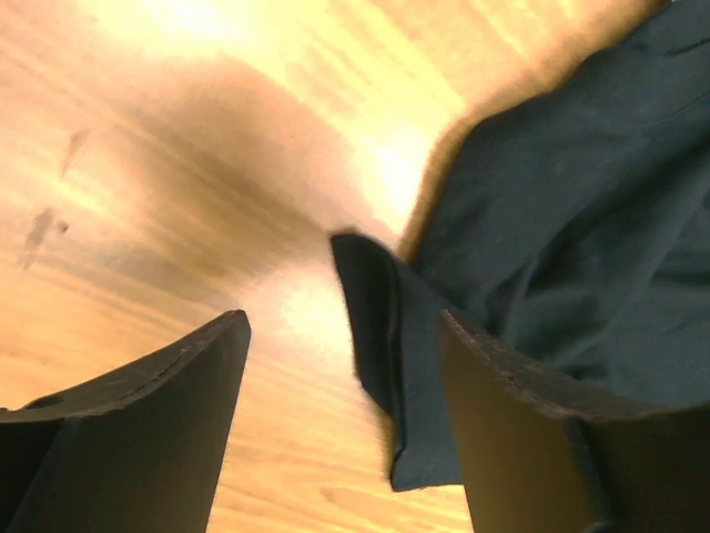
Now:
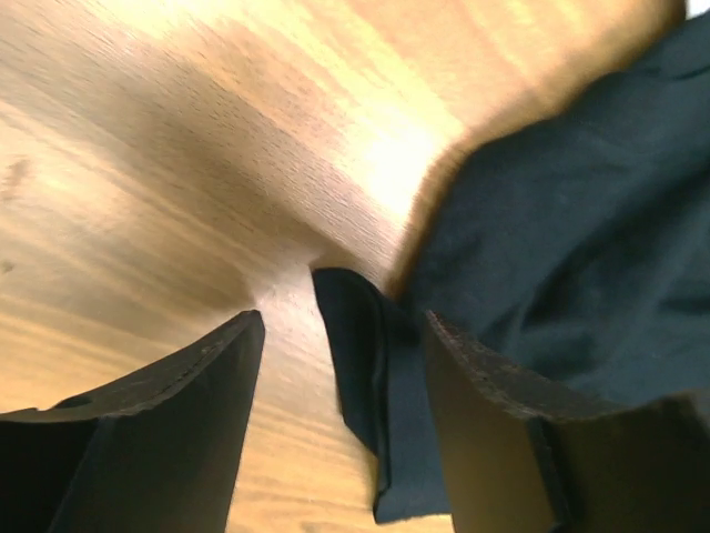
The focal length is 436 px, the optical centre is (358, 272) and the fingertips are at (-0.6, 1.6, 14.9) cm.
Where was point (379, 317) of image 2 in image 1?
[392, 280]
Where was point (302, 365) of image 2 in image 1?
[321, 326]
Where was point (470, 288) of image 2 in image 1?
[477, 252]
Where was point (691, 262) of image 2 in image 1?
[685, 231]
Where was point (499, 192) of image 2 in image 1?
[501, 162]
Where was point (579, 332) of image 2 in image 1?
[581, 295]
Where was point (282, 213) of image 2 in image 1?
[302, 182]
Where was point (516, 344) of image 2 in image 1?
[522, 308]
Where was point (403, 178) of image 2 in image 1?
[411, 150]
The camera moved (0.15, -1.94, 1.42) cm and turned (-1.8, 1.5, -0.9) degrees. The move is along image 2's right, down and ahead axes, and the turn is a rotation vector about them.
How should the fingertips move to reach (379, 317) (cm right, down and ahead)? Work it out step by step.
Match in image 1: (392, 280)
Lens distortion: small
Without the rotation = (392, 280) rotated by (1.8, -1.5, 0.9) degrees = (381, 267)
Parallax in y = 267 − 317 = -50 px
Pixels from centre = 267 − 272 = -5 px
Depth = (focal length × move down − pixels from centre × move ahead) ÷ parallax = (436 × (-1.94) − (-5) × 1.42) ÷ (-50) = (-845.84 − (-7.1)) ÷ (-50) = -838.74 ÷ (-50) = 16.8 cm
Right of the camera = (x − centre x) × depth ÷ focal length = (379 − 358) × 16.8 ÷ 436 = 0.8 cm
Down from the camera = (y − centre y) × depth ÷ focal length = (317 − 272) × 16.8 ÷ 436 = 1.7 cm
Offset = (right, down, depth) − fingertips = (0.8, 1.7, 16.8) − (-0.6, 1.6, 14.9) = (1.4, 0.1, 1.9) cm
Would the fingertips close on that exact spot? maybe
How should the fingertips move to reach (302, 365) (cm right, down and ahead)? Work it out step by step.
Match in image 1: (321, 326)
Lens distortion: small
Without the rotation = (321, 326) rotated by (1.8, -1.5, 0.9) degrees = (309, 312)
Parallax in y = 312 − 365 = -53 px
Pixels from centre = 312 − 272 = 40 px
Depth = (focal length × move down − pixels from centre × move ahead) ÷ parallax = (436 × (-1.94) − 40 × 1.42) ÷ (-53) = (-845.84 − 56.8) ÷ (-53) = -902.64 ÷ (-53) = 17.0 cm
Right of the camera = (x − centre x) × depth ÷ focal length = (302 − 358) × 17.0 ÷ 436 = -2.2 cm
Down from the camera = (y − centre y) × depth ÷ focal length = (365 − 272) × 17.0 ÷ 436 = 3.6 cm
Offset = (right, down, depth) − fingertips = (-2.2, 3.6, 17.0) − (-0.6, 1.6, 14.9) = (-1.6, 2.0, 2.1) cm
Would the fingertips close on that exact spot? no
